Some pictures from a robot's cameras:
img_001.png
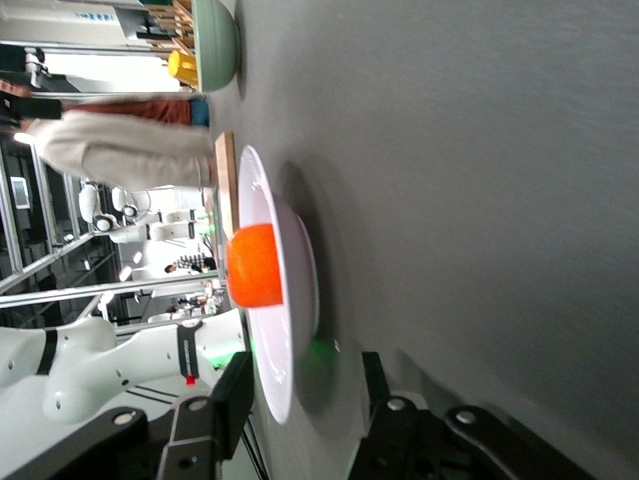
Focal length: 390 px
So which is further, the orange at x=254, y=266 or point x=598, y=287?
The orange at x=254, y=266.
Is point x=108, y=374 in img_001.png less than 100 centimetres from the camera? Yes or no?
Yes.
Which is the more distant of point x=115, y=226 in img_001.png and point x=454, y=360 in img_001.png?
Point x=115, y=226 in img_001.png.
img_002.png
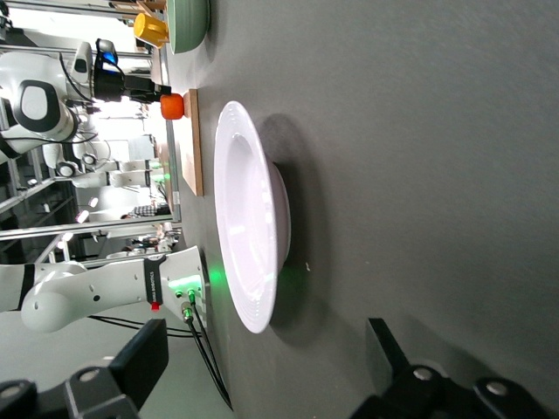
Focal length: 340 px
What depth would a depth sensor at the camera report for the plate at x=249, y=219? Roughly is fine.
Approx. 36 centimetres.
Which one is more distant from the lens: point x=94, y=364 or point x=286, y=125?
Point x=94, y=364.
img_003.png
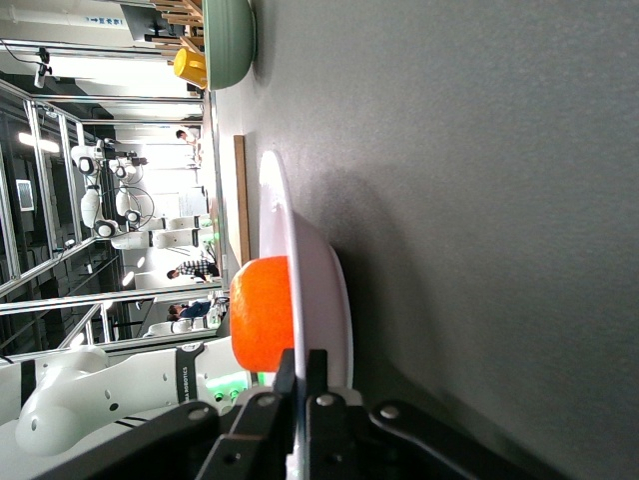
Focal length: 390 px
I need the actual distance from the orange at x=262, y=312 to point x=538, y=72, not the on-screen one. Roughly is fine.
Approx. 16 centimetres.
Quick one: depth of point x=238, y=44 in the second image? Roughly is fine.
Approx. 39 centimetres.
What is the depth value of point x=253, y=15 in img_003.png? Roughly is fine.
Approx. 46 centimetres.
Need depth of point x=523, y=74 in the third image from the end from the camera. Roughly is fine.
Approx. 9 centimetres.
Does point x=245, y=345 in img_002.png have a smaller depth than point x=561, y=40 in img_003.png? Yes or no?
No.
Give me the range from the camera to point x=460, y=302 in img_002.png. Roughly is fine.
Approx. 13 centimetres.
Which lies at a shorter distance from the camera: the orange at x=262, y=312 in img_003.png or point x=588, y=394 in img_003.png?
Point x=588, y=394 in img_003.png.
